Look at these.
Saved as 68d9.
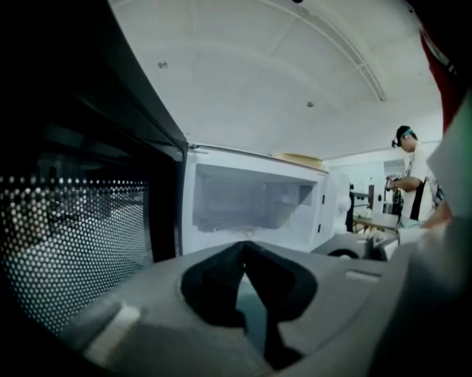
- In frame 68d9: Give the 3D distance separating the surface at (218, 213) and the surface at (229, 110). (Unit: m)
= 3.72
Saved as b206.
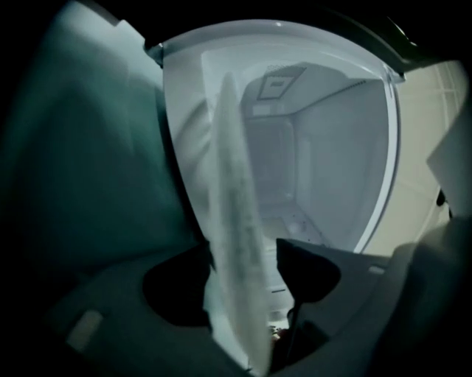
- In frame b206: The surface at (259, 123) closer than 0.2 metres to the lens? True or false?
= false
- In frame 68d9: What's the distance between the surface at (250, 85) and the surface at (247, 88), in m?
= 0.14
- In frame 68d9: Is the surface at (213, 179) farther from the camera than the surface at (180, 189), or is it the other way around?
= surface at (213, 179)
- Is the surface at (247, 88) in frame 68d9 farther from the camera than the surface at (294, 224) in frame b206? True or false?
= true
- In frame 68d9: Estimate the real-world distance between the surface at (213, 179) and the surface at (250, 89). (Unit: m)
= 3.15
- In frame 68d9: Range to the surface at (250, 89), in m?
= 2.34
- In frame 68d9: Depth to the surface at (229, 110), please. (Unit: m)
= 3.16
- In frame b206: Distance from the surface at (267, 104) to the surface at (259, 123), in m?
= 0.07
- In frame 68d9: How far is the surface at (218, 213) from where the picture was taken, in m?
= 0.46
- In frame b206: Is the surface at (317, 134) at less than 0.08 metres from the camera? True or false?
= false
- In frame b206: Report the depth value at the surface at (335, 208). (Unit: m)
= 0.17
